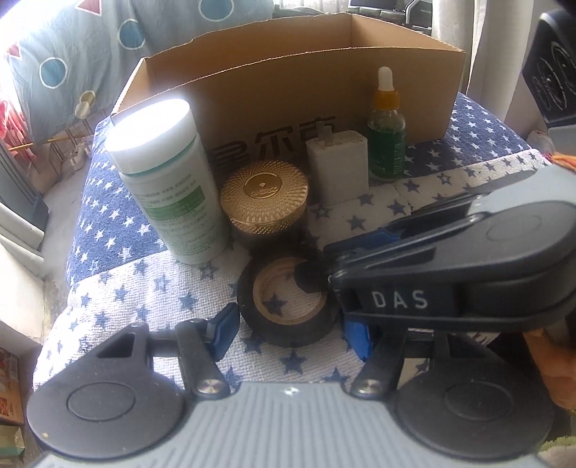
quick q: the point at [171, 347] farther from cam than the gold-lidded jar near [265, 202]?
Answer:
No.
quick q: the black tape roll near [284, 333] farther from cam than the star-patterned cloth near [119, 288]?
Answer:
No.
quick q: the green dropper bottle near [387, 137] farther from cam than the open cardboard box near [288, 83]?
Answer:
Yes.
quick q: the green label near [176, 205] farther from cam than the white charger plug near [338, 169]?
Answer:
No.
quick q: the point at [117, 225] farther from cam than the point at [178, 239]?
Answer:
Yes.
